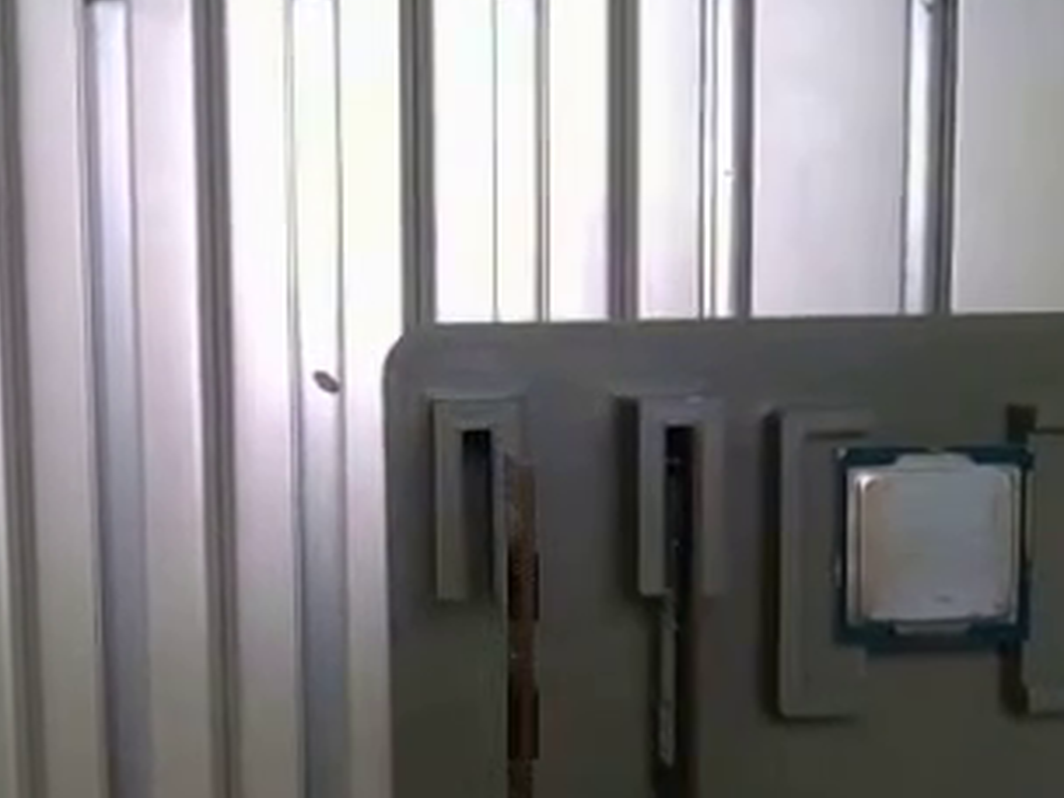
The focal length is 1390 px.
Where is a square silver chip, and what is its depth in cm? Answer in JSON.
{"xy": [932, 516], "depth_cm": 25.4}
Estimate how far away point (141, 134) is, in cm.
26.8
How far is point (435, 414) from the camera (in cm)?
25.2
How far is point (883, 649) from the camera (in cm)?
26.8
